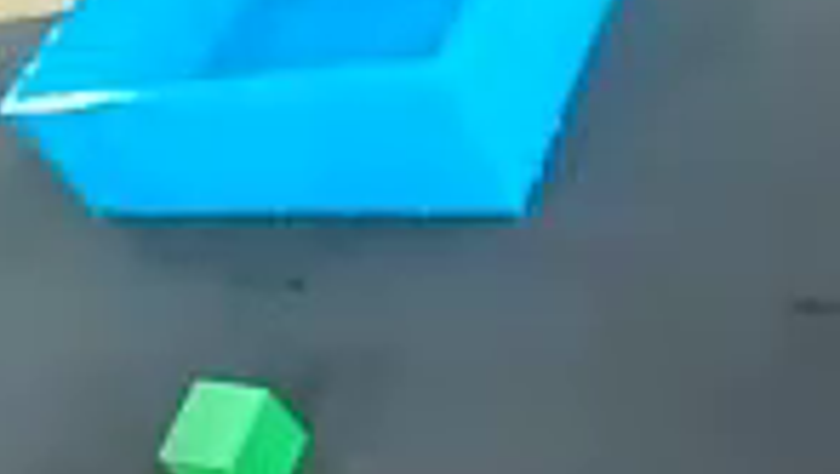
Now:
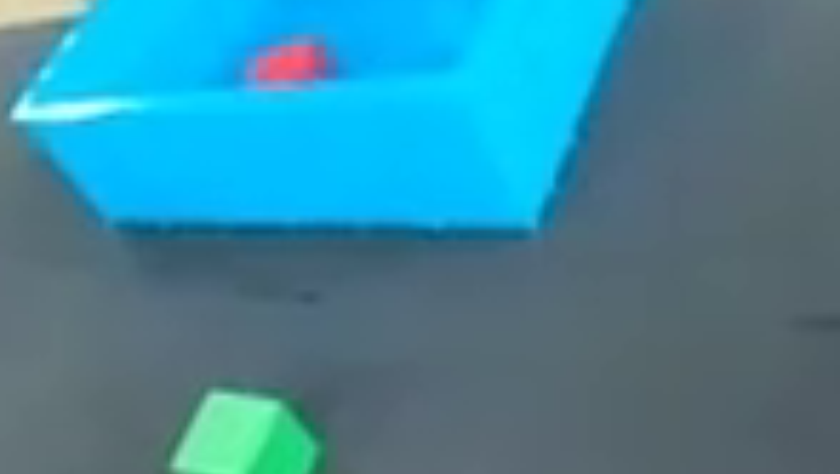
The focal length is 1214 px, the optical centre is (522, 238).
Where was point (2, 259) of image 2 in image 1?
out of view
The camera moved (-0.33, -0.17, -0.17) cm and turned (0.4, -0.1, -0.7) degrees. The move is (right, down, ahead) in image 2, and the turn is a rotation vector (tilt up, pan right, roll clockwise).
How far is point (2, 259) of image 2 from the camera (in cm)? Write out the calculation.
In image 1: out of view, so can't triangulate
Estimated depth ~ 53.1 cm
